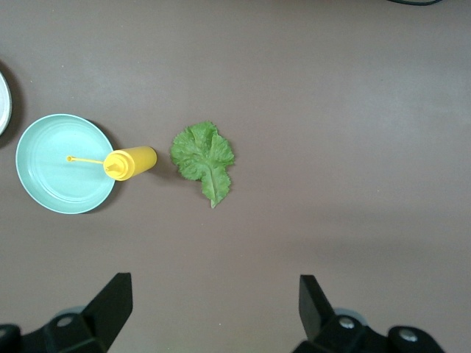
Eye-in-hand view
- object width the green lettuce leaf located at (204, 158): 0.149 metres.
- front-most of the mint-green plate located at (62, 172), the yellow squeeze bottle located at (130, 162): The yellow squeeze bottle.
- depth to the green lettuce leaf located at (204, 158): 0.562 metres.
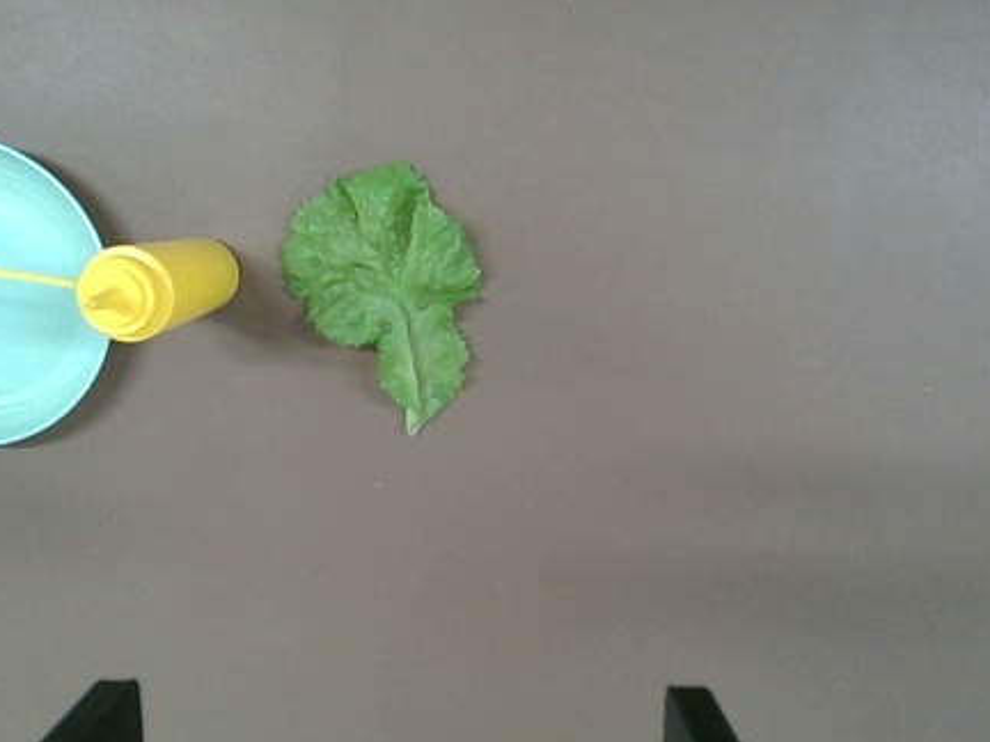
- depth to the green lettuce leaf located at (383, 280): 0.562 metres.
